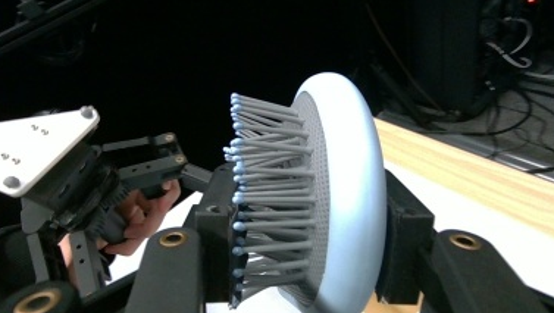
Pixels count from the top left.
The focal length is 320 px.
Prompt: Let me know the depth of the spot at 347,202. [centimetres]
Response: 7.2 centimetres.

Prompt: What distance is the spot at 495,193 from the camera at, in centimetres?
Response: 44.3 centimetres.

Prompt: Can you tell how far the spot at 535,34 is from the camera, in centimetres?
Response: 135.9 centimetres.

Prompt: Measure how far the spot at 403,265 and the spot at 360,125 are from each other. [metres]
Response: 0.035 metres.

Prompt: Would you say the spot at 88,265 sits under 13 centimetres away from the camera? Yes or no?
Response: No.

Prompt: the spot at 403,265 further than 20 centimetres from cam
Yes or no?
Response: No.

